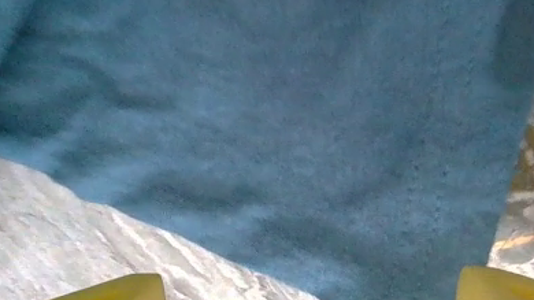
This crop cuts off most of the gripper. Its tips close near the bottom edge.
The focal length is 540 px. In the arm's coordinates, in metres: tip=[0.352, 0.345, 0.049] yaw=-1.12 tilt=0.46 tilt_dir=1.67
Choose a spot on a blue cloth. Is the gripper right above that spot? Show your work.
Blue cloth: at (244, 0)
Going straight down, the gripper lands at: (366, 218)
Error right in the picture: about -0.027 m
Error up in the picture: about 0.048 m
Picture right, in the arm's axes = (cos(yaw), sin(yaw)) = (cos(-1.12), sin(-1.12)) = (0.436, -0.900)
Picture up, in the arm's axes = (-sin(yaw), cos(yaw)) = (0.900, 0.436)
Move = error right * picture right + error up * picture up = -0.027 * (0.436, -0.900) + 0.048 * (0.900, 0.436) = (0.031, 0.045) m
New position = tip + move = (0.352, 0.345) + (0.031, 0.045) = (0.383, 0.390) m
Length of the move = sqrt(0.031^2 + 0.045^2) = 0.055 m
Lined up (within 0.02 m)? 0.055 >= 0.02, so no
